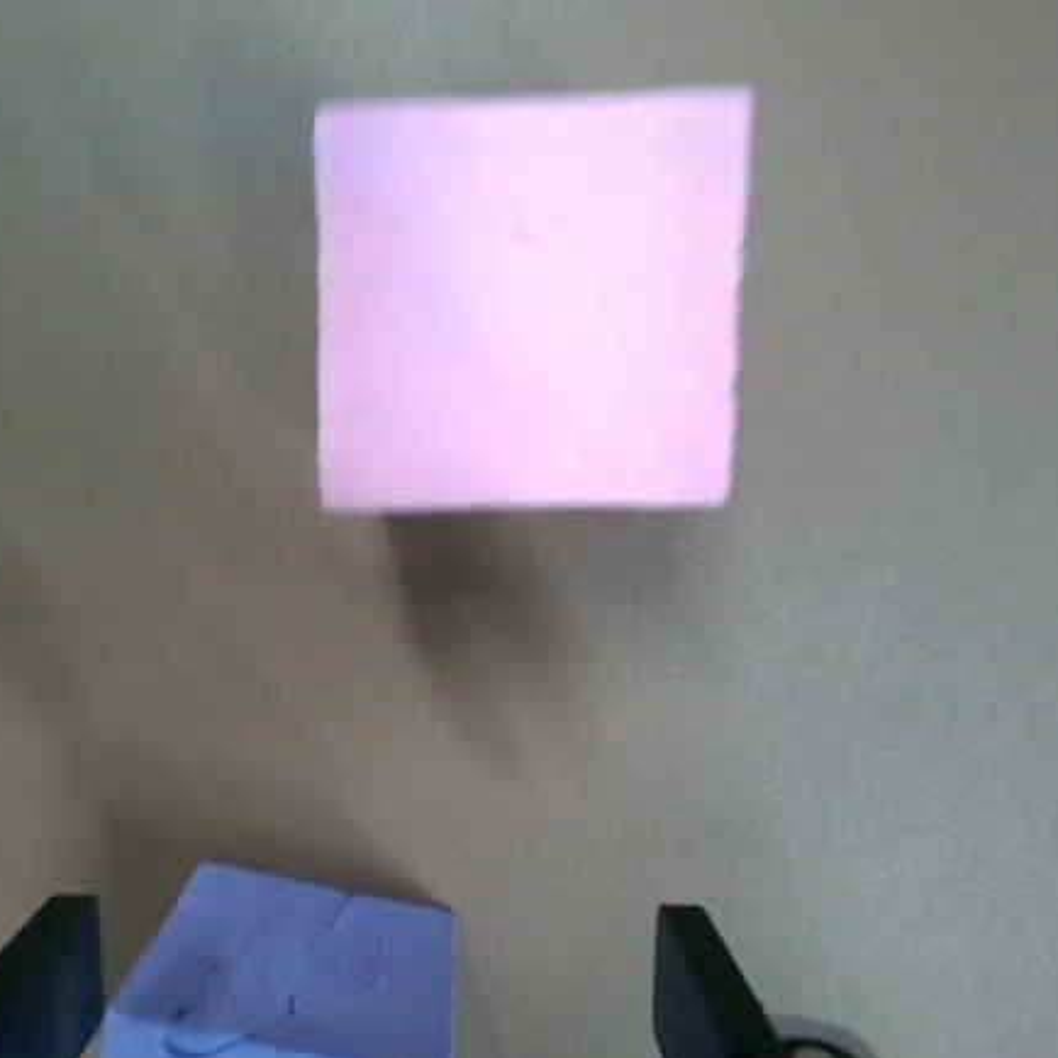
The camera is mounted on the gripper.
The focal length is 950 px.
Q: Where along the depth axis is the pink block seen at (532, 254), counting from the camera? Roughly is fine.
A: 14 centimeters.
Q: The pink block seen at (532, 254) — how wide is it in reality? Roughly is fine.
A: 6 centimeters.
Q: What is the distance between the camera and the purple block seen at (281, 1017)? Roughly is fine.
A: 17 centimeters.
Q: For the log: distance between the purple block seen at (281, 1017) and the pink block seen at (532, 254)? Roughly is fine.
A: 14 centimeters.
